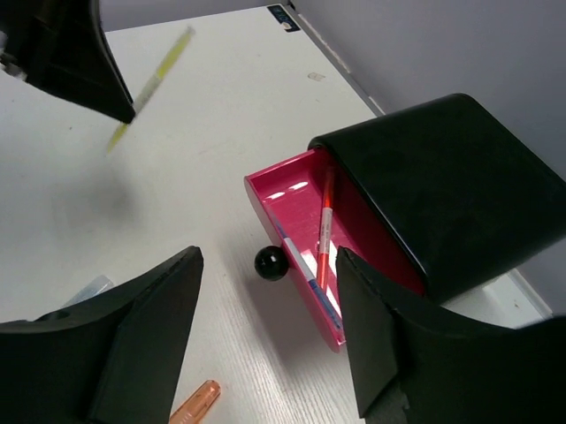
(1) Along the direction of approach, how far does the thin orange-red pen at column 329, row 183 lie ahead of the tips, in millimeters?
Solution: 162 millimeters forward.
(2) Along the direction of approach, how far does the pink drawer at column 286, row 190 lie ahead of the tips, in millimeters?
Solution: 163 millimeters forward.
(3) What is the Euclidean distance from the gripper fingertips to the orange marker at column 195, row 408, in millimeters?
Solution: It's 279 millimeters.
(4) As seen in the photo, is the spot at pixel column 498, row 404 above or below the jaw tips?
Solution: The spot at pixel column 498, row 404 appears below the jaw tips in the photo.
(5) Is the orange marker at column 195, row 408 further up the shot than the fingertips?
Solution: No.
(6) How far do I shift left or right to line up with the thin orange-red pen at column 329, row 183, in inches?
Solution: 2.0 inches right, roughly.
